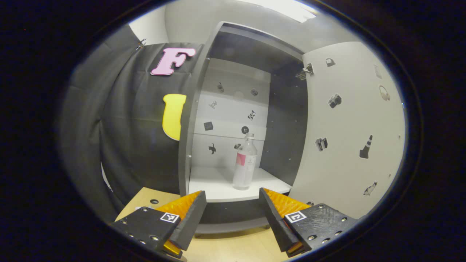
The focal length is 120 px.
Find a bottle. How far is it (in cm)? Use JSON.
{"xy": [246, 155], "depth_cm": 33.6}
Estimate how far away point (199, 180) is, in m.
0.377
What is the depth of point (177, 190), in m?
0.665
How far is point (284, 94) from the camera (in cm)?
48.3
